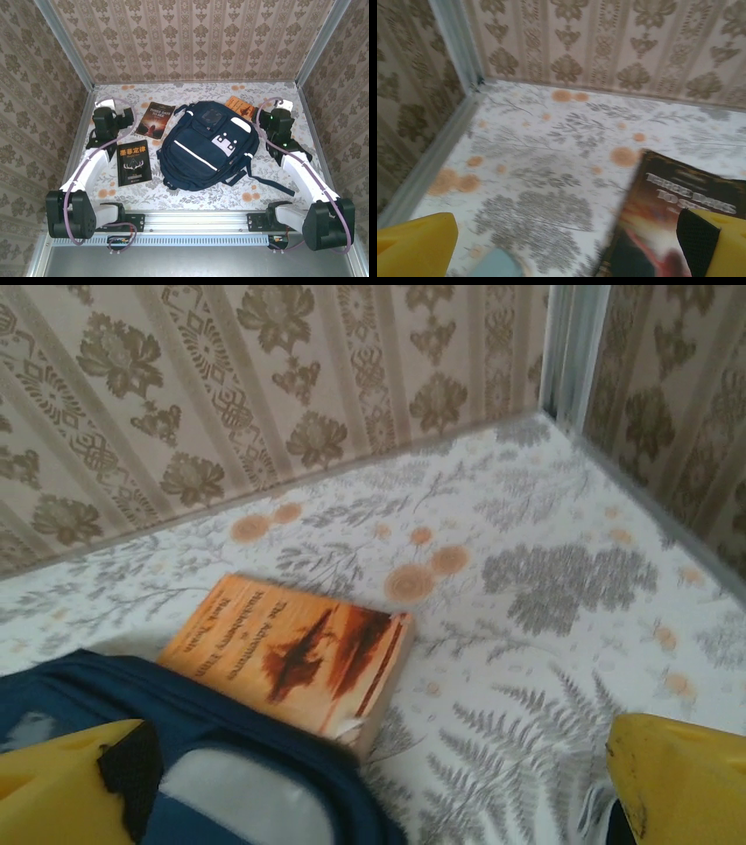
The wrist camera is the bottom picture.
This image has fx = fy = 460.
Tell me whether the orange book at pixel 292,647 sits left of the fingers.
yes

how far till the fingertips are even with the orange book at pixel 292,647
About 206 mm along the axis.

